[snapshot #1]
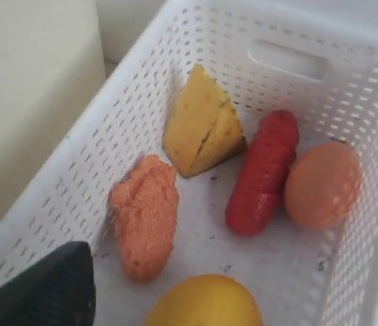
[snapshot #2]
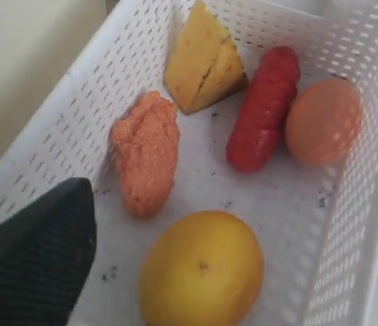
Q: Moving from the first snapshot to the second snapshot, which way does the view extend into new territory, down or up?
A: Down.
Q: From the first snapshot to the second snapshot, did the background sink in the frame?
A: No.
